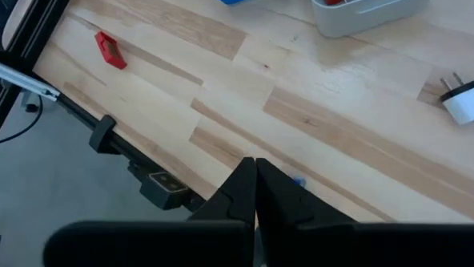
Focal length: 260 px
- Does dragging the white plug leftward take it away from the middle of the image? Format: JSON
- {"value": "no"}
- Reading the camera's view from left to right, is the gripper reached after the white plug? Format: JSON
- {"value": "no"}
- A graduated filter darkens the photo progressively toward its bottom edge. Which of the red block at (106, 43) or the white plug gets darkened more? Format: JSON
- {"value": "the white plug"}
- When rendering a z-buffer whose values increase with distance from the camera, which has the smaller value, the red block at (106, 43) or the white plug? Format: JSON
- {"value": "the white plug"}
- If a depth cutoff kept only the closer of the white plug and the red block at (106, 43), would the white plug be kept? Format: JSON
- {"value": "yes"}
